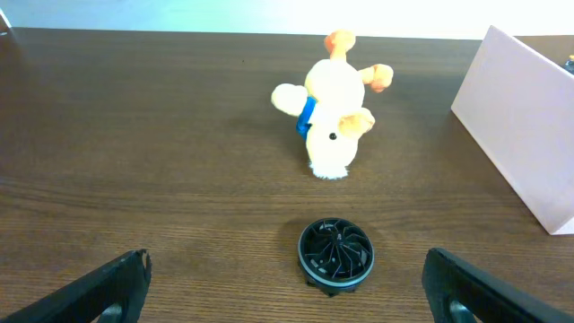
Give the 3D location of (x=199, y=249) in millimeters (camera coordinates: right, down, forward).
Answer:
(-68, 67, 223)

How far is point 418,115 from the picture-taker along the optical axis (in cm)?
35.8

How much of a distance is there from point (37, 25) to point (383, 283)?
29.62 inches

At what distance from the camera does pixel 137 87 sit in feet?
1.316

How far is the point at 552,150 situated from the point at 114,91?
485 mm

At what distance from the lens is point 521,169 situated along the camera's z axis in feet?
0.858

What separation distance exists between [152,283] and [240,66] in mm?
337

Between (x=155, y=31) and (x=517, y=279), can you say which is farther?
(x=155, y=31)

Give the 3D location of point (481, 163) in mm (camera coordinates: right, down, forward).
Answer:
(198, 1, 296)

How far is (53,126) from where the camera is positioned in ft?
1.102

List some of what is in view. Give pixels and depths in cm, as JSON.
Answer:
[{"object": "yellow plush duck", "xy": [332, 113], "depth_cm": 27.0}, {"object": "black round disc", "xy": [334, 254], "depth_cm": 19.5}]

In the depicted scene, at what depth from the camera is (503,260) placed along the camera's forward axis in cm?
21.9

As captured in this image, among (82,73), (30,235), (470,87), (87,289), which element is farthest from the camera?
(82,73)

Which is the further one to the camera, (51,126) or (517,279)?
(51,126)

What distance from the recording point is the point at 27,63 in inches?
17.85

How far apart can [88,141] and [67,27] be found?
405mm

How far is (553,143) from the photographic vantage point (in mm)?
231

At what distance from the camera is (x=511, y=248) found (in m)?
0.226
